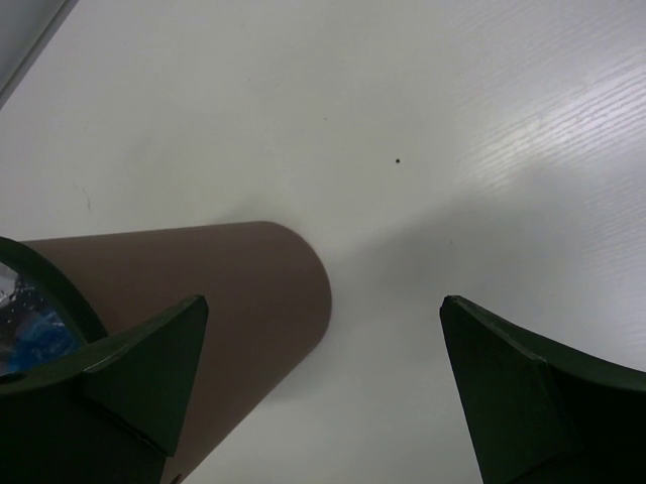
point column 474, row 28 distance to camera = 0.299 m
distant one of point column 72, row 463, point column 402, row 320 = point column 402, row 320
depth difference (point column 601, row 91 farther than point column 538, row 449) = 0.189 m
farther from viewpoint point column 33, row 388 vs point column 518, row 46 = point column 518, row 46
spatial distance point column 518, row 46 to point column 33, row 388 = 0.338 m
